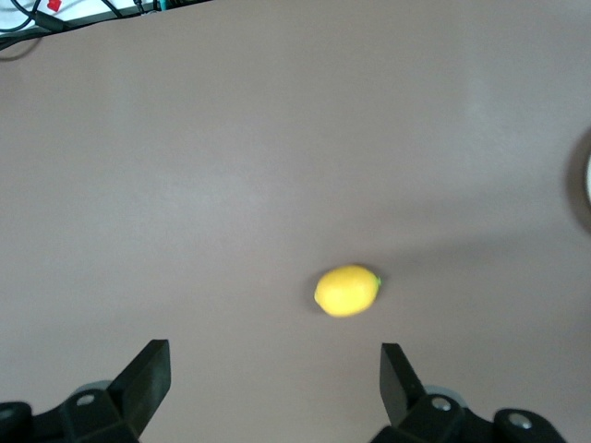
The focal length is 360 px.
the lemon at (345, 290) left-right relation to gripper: right
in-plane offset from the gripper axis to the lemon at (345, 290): right 0.073m / down 0.052m
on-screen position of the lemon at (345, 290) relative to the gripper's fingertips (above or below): above
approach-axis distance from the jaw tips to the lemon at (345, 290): 0.313m
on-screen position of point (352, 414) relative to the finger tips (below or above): below
